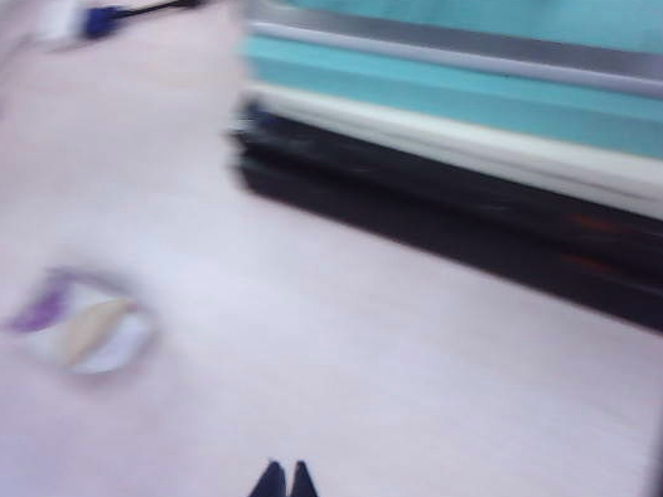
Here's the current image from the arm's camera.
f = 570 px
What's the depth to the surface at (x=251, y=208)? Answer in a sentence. The camera is separated from the surface at (x=251, y=208) by 40.1 centimetres.
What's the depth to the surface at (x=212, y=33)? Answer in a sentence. The camera is separated from the surface at (x=212, y=33) by 51.4 centimetres.
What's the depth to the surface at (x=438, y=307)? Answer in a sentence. The camera is separated from the surface at (x=438, y=307) by 32.8 centimetres.
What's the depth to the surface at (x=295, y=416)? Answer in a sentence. The camera is separated from the surface at (x=295, y=416) by 31.7 centimetres.
